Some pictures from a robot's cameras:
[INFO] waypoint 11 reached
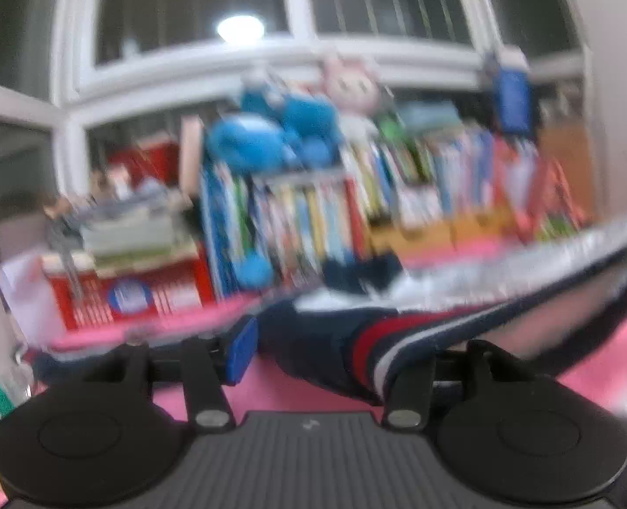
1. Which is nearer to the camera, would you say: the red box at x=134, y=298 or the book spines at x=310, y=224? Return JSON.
{"answer": "red box"}
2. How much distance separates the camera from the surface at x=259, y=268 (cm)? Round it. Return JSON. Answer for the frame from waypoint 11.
{"answer_cm": 65}
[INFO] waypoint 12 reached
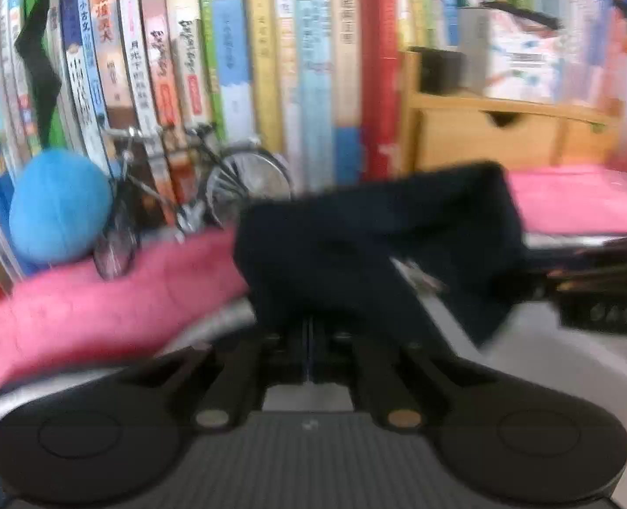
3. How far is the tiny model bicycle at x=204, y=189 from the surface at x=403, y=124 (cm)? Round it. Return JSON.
{"answer_cm": 17}
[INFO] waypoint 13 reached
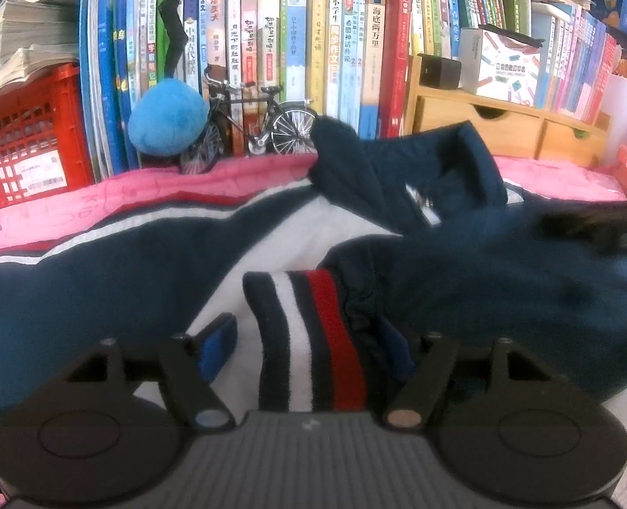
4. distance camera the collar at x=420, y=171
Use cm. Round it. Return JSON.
{"answer_cm": 29}
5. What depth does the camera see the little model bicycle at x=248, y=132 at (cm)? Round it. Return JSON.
{"answer_cm": 33}
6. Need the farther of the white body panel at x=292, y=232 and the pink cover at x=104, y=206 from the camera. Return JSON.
{"answer": "pink cover"}
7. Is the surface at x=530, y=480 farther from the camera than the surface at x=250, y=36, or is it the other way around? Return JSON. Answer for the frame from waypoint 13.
{"answer": "surface at x=250, y=36"}
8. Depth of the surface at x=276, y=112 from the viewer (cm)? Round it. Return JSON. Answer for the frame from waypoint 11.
{"answer_cm": 68}
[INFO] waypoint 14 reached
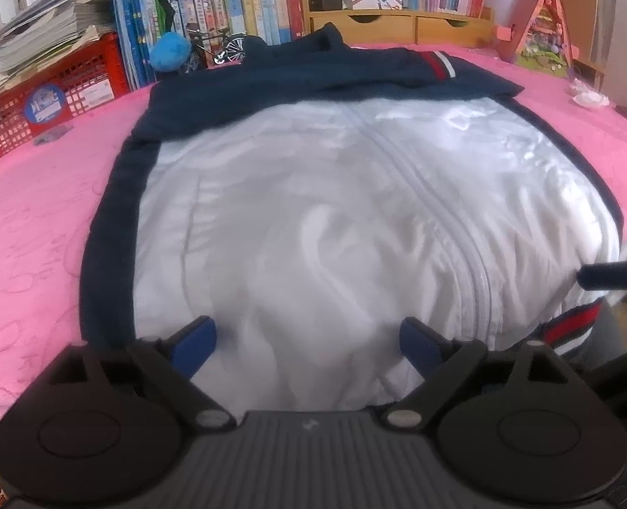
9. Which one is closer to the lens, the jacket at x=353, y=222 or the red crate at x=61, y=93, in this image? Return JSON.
{"answer": "jacket"}
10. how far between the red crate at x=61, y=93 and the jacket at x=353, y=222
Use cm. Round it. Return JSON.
{"answer_cm": 63}
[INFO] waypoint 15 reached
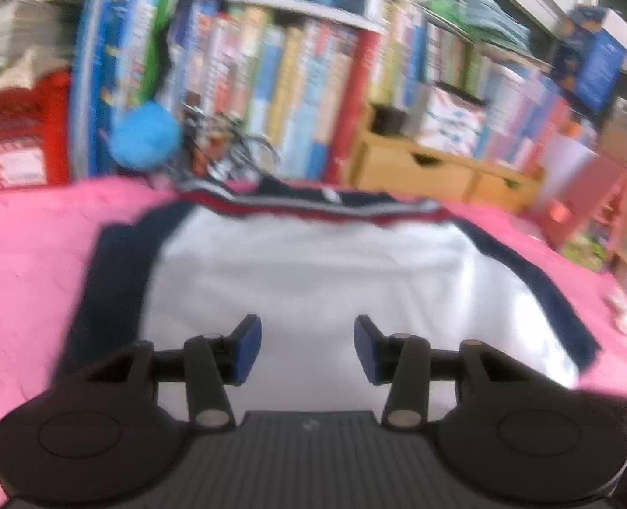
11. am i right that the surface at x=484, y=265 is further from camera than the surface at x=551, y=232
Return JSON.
{"answer": false}
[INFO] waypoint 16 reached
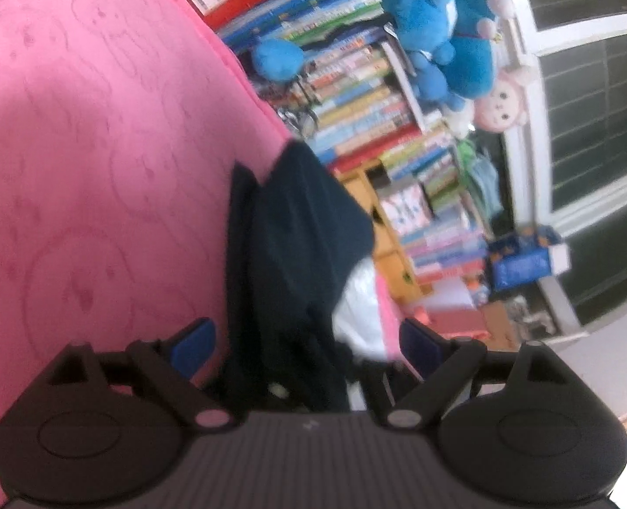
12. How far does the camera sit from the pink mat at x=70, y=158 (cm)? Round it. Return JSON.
{"answer_cm": 13}
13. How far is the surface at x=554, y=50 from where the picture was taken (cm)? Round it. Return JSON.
{"answer_cm": 54}
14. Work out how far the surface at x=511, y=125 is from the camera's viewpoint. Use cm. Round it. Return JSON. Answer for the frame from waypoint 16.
{"answer_cm": 65}
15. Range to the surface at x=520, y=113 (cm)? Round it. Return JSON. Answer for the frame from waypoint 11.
{"answer_cm": 78}
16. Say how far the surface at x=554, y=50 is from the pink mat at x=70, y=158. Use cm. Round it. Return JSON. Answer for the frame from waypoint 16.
{"answer_cm": 97}
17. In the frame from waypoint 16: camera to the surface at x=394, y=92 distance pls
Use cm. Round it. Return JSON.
{"answer_cm": 54}
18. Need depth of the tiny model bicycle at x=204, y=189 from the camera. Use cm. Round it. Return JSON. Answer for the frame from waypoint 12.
{"answer_cm": 22}
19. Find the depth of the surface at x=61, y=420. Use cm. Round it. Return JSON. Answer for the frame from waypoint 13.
{"answer_cm": 5}
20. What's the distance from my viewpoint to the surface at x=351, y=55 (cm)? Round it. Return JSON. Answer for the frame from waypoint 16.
{"answer_cm": 48}
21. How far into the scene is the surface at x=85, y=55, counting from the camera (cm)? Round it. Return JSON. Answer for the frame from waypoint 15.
{"answer_cm": 23}
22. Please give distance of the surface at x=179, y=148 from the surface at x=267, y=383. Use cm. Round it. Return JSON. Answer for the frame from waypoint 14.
{"answer_cm": 23}
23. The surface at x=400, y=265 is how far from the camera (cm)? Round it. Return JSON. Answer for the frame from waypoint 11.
{"answer_cm": 63}
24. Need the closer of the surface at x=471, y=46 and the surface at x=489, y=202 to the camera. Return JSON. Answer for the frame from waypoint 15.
{"answer": "surface at x=471, y=46"}
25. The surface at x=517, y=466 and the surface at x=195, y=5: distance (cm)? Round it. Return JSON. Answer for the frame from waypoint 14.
{"answer_cm": 71}
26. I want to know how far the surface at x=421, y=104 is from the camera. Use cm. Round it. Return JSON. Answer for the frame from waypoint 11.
{"answer_cm": 83}
